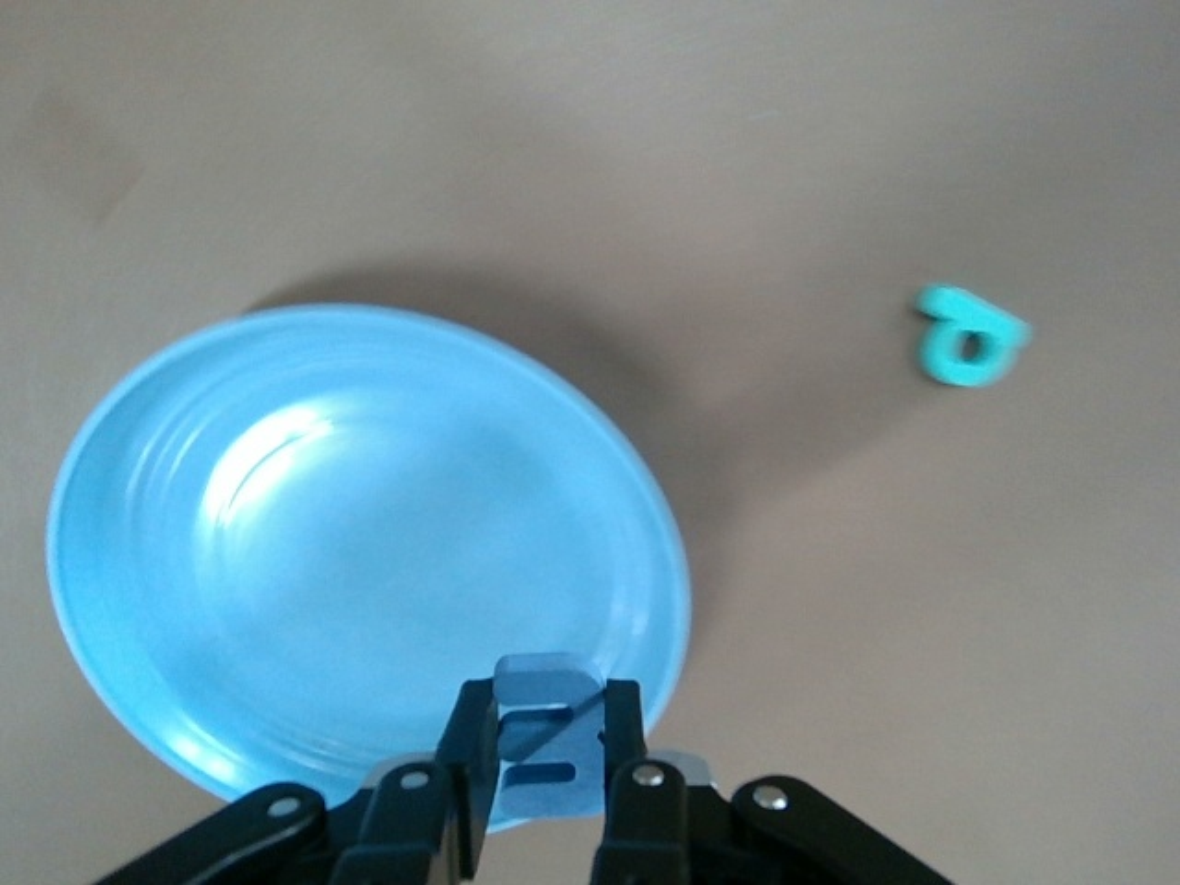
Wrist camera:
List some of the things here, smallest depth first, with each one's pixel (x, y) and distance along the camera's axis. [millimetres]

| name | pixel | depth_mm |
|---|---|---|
| teal toy letter | [970, 342] | 216 |
| blue plate | [284, 546] | 237 |

